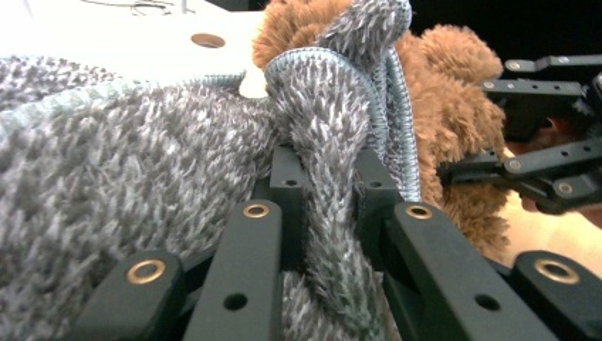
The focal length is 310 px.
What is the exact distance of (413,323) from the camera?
63mm

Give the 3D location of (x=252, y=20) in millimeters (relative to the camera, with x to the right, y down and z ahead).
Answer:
(-82, -251, 514)

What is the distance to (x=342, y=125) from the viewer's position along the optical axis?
9.4 cm

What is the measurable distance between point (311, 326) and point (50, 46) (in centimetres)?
40.2

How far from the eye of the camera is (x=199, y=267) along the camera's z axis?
2.84 inches

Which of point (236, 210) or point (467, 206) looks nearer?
point (236, 210)

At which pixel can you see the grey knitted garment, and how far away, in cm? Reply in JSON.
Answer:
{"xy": [128, 176], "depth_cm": 8.1}

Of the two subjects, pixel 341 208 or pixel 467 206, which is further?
pixel 467 206

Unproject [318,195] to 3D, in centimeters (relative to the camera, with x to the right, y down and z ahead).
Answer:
(0.5, 0.7, 8.7)

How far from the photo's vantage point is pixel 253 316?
47 millimetres

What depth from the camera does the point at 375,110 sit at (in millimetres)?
110

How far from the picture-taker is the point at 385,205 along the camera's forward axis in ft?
0.272

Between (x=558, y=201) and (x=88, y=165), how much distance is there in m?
0.198

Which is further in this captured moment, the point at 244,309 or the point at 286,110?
the point at 286,110

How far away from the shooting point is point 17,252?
0.071 m

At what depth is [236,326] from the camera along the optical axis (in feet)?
0.150

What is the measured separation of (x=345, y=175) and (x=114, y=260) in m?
0.064

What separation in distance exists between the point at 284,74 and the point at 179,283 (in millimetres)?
71
